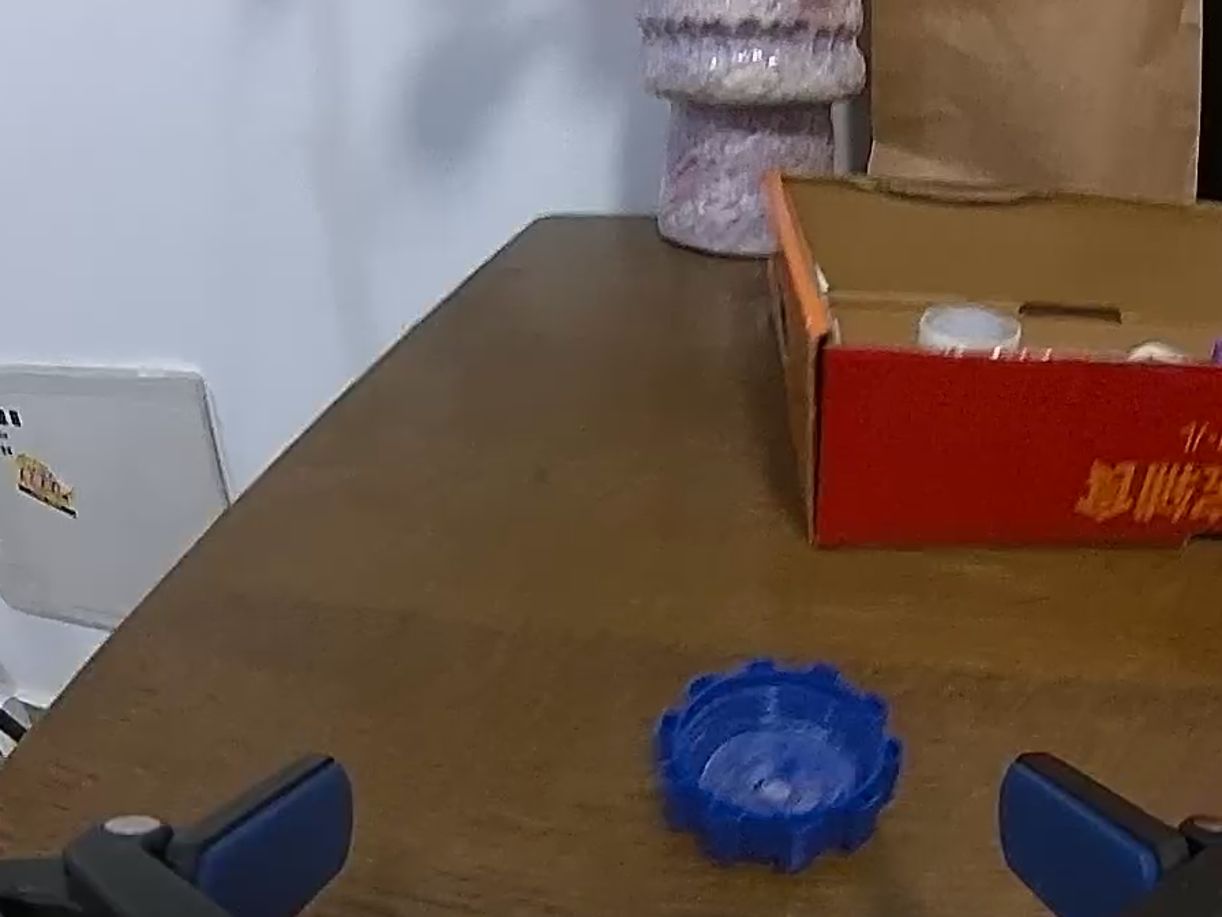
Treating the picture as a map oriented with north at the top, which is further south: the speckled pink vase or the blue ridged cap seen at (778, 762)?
The blue ridged cap
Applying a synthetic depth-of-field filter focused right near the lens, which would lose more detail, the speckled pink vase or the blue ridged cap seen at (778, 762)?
The speckled pink vase
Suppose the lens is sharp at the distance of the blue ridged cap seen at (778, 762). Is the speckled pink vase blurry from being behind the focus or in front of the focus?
Behind the focus
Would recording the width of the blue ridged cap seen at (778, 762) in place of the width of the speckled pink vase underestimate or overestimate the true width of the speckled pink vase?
Underestimate
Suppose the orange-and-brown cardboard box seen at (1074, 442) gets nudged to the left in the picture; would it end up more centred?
Yes
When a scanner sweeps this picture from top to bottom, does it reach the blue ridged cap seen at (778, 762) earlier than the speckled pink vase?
No
